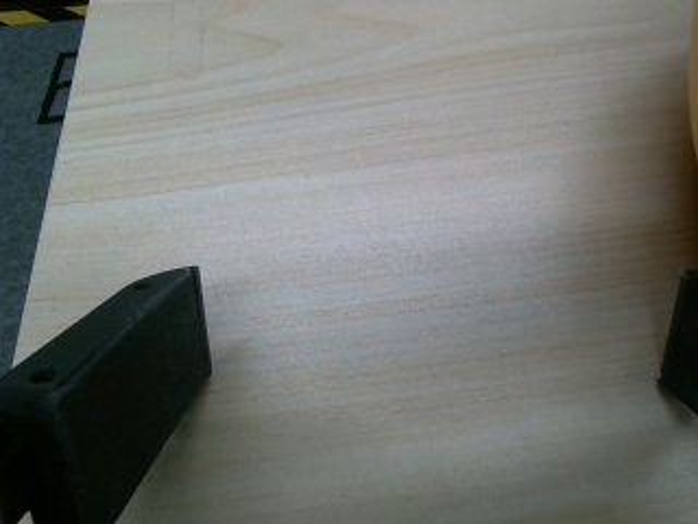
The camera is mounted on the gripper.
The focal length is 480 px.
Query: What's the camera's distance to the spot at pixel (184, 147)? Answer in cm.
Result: 13.2 centimeters.
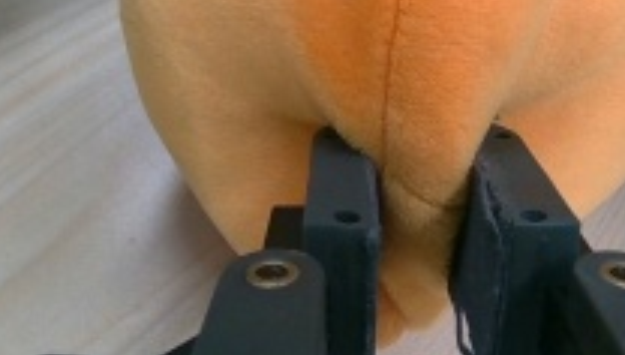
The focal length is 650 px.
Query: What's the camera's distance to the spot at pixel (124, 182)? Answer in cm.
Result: 16.6 centimeters.
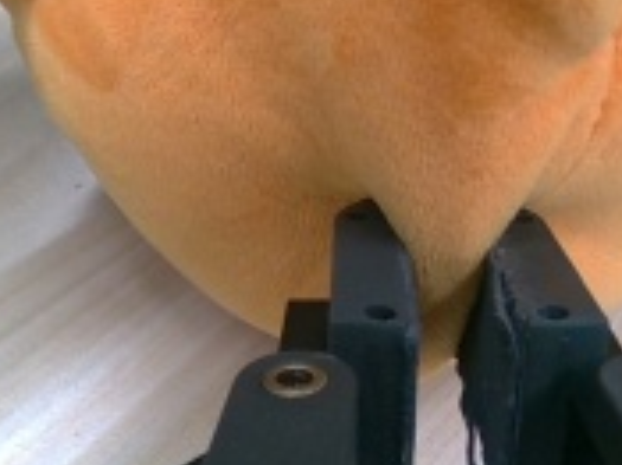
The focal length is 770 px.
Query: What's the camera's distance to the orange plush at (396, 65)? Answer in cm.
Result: 8.8 centimeters.
